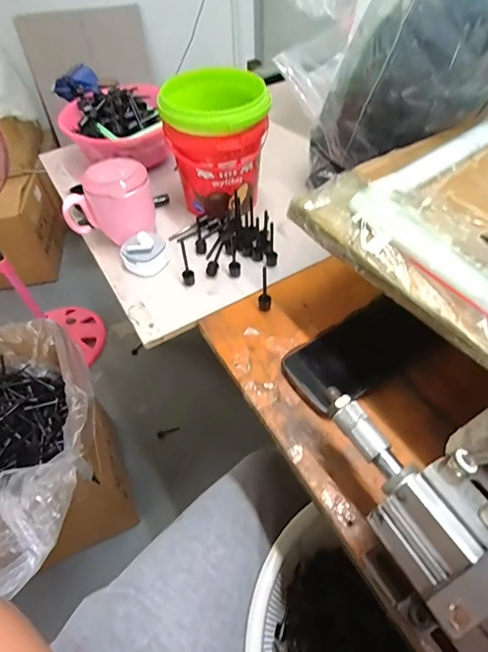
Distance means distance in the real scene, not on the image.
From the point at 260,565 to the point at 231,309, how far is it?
11.79 inches

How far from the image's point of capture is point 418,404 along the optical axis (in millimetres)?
377

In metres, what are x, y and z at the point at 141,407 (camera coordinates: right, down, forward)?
(-0.309, 0.244, 1.186)

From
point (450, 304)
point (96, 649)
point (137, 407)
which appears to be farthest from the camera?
point (137, 407)

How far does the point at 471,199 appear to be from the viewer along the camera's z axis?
352 mm

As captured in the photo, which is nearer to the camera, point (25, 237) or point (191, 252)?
point (191, 252)

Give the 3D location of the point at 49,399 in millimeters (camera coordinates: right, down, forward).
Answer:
(-407, 154, 826)

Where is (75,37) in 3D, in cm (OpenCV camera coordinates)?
(-64.0, -109.2, 149.5)

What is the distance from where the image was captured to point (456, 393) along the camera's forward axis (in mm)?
381

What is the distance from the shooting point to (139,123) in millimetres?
614

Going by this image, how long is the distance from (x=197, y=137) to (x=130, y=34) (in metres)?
1.50

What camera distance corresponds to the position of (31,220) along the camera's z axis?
140.6 cm

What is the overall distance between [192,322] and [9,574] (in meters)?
0.44

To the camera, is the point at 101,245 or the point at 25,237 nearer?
the point at 101,245

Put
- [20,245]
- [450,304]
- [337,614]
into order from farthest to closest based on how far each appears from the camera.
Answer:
[20,245] > [337,614] > [450,304]

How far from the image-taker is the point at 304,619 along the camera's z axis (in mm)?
484

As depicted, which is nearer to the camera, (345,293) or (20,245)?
(345,293)

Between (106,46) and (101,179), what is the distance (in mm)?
1460

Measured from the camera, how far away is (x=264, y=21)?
1561 mm

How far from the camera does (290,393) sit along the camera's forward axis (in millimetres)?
392

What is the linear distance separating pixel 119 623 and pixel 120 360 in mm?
973

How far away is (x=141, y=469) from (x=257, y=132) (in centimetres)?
90.7

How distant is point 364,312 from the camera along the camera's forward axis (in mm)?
446
